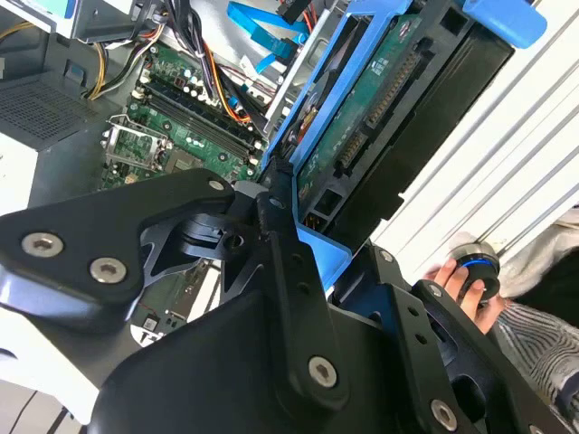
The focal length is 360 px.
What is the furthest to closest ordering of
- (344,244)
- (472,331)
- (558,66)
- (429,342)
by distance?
1. (558,66)
2. (344,244)
3. (472,331)
4. (429,342)

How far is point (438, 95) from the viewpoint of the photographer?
0.352 ft

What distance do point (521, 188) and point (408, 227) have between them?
145mm

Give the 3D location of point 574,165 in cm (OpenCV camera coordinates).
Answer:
(34.4, -5.8, 42.5)

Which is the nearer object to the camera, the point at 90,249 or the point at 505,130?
the point at 90,249

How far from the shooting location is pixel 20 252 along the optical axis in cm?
6.3

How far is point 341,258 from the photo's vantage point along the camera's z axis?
0.421ft

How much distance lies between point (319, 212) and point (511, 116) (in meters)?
0.382

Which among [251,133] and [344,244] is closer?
[344,244]

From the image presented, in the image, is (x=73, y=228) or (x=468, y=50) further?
(x=468, y=50)

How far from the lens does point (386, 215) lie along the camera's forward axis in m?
0.127

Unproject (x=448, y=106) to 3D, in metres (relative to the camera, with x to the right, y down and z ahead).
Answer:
(0.049, -0.033, 0.108)

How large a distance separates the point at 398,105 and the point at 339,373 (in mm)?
82

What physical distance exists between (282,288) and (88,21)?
285 millimetres

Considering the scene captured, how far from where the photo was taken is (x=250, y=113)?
1.138ft

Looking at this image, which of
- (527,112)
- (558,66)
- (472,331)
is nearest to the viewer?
(472,331)

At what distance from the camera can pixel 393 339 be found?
0.285 feet

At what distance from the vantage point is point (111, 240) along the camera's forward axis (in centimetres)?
7.5

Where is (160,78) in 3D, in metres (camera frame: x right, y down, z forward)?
(-0.144, -0.154, 0.403)

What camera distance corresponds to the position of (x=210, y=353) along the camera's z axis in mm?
67

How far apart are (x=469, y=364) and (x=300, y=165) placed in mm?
97

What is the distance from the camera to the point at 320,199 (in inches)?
5.03

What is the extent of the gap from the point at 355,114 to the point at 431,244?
425 mm
